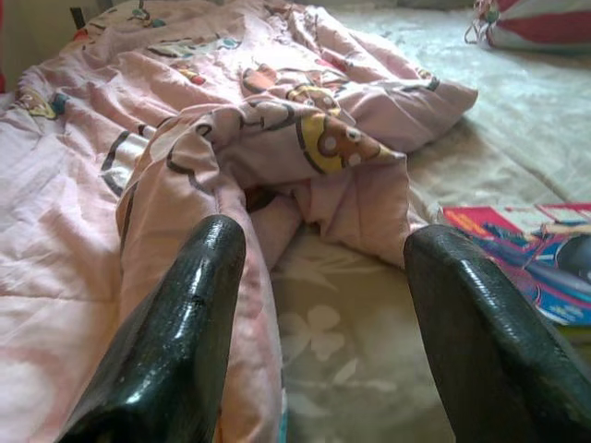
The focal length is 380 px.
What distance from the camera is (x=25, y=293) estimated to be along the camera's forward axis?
0.783 feet

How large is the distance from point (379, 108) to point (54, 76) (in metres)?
0.49

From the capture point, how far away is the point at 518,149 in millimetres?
437

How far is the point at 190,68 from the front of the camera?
2.080 feet

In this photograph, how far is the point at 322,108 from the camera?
0.35 m

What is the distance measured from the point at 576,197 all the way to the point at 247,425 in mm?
370

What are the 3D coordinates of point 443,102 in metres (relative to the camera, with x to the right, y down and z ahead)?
(0.168, -0.135, 0.425)

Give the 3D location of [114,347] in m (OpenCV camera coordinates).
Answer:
(-0.030, 0.021, 0.059)

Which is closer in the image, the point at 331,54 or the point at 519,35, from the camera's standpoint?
the point at 331,54

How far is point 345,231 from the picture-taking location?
0.28m

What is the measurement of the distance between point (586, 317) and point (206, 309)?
0.25 metres

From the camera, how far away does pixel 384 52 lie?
2.202 ft

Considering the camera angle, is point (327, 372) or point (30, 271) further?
point (30, 271)

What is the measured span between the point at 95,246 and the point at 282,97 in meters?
0.22

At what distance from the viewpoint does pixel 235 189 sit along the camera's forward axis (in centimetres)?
22.6

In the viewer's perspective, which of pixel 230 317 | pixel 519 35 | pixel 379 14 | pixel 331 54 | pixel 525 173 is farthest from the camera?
pixel 379 14

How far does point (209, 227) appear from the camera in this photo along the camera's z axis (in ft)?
0.29

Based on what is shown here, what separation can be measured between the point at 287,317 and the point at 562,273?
0.650ft

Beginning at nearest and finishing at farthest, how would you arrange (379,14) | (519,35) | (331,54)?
(331,54), (519,35), (379,14)

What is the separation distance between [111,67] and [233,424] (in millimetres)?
637

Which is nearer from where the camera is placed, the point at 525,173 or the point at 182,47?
the point at 525,173

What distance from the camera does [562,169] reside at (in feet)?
1.32

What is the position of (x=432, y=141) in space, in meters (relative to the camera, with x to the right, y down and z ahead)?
(0.161, -0.094, 0.443)
